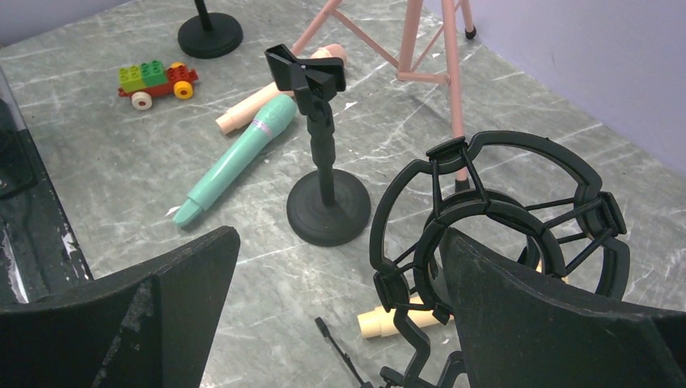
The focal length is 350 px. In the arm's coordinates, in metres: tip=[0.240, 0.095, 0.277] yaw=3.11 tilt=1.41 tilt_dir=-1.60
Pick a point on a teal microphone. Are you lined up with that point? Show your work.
Teal microphone: pixel (275, 116)
Going straight down, the gripper lands at: (344, 338)
Error right in the picture ~ -0.101 m
Error up in the picture ~ 0.288 m
Picture right, in the arm's axes = (cos(yaw), sin(yaw)) = (cos(3.11), sin(3.11)) = (-1.000, 0.032)
Picture up, in the arm's axes = (-sin(yaw), cos(yaw)) = (-0.032, -1.000)
Move = error right * picture right + error up * picture up = -0.101 * (-1.000, 0.032) + 0.288 * (-0.032, -1.000) = (0.092, -0.291) m
New position = tip + move = (0.240, 0.095) + (0.092, -0.291) = (0.332, -0.196) m
Length of the move = sqrt(0.092**2 + (-0.291)**2) = 0.305 m
Lined up (within 0.02 m)? 0.305 >= 0.02, so no
